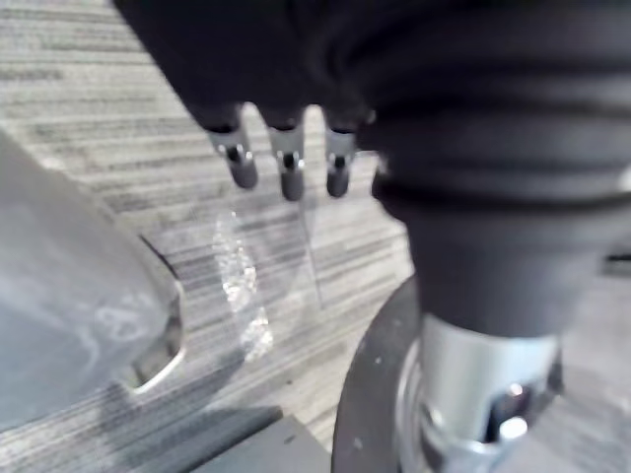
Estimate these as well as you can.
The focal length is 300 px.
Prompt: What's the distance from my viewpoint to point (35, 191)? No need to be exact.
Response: approximately 9 centimetres

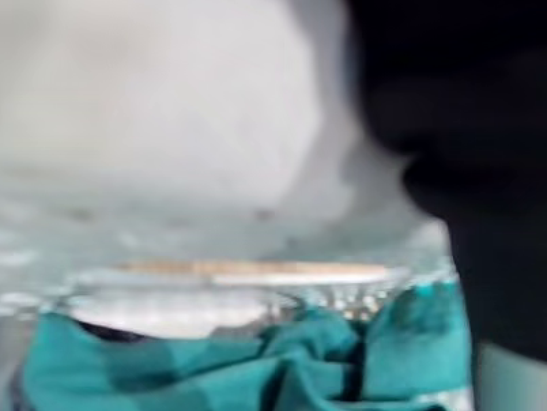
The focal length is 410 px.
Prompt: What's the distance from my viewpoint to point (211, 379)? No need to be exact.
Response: approximately 14 centimetres

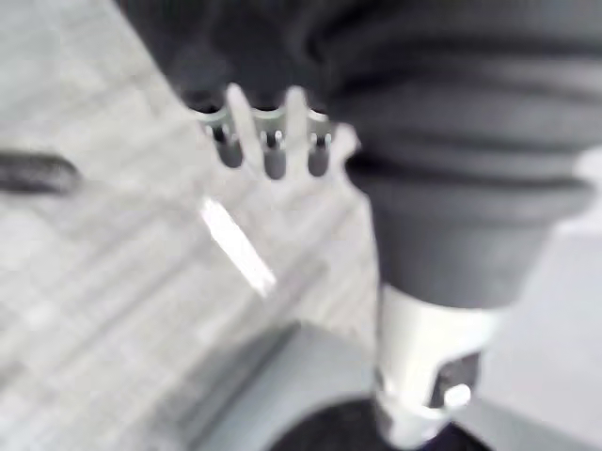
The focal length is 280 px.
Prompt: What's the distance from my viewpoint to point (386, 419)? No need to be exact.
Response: approximately 8 centimetres

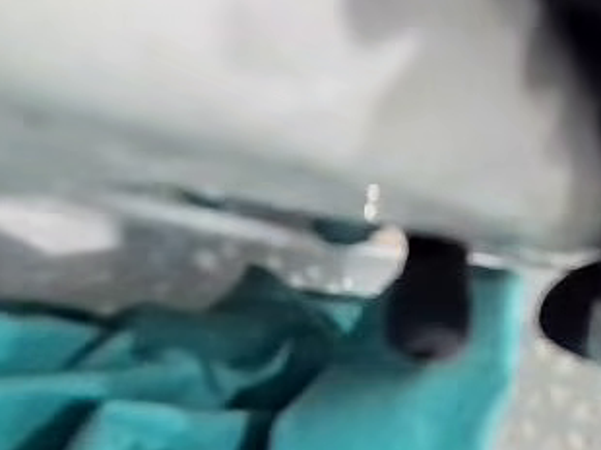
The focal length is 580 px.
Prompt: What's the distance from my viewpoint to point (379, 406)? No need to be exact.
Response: approximately 12 centimetres

